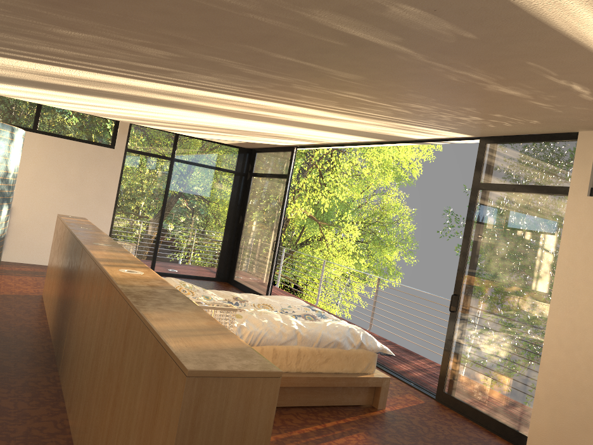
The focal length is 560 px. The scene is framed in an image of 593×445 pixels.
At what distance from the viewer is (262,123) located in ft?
15.9

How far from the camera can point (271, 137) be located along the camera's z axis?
669cm

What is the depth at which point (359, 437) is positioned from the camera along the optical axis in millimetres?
3971

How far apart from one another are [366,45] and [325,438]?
9.66 feet

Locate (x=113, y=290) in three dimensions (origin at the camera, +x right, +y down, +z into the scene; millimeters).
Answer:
(-928, 342, 2947)

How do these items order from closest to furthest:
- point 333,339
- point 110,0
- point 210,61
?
point 110,0 → point 210,61 → point 333,339

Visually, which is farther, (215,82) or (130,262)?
(130,262)

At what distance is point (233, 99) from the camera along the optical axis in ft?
10.8

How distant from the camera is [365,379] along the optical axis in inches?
179

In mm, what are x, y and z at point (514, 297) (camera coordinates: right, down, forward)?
(1787, 617, 4476)

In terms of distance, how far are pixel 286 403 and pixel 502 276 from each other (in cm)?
206

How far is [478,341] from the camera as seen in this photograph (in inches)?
188

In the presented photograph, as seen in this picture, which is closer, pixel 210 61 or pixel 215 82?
pixel 210 61

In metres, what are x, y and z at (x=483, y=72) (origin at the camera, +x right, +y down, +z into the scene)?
(0.70, -0.56, 2.04)

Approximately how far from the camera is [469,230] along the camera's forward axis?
5.05 meters

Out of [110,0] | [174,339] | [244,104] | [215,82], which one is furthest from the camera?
[244,104]

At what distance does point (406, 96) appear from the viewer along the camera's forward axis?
2752mm

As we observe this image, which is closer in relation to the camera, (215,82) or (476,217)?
(215,82)

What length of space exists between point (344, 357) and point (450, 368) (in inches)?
44.7

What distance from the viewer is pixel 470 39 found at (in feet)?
5.15

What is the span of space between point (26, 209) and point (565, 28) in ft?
29.1

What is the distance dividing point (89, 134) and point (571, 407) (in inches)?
313

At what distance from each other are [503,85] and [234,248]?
847 centimetres
